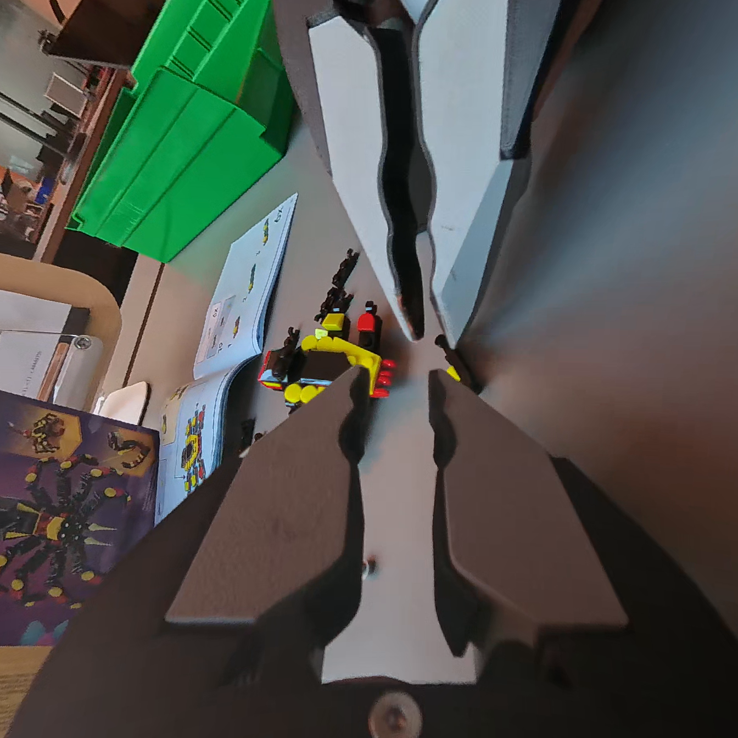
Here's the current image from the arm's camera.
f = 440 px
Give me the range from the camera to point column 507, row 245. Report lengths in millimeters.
The depth is 176 mm.

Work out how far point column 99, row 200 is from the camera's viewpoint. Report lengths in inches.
19.0 in from the camera.

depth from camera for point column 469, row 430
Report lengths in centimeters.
That's 10.0 cm.

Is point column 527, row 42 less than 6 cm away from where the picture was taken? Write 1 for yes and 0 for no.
0

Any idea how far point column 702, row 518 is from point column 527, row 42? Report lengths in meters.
0.120 m

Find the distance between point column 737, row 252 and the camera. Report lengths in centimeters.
Roughly 11.4 cm.

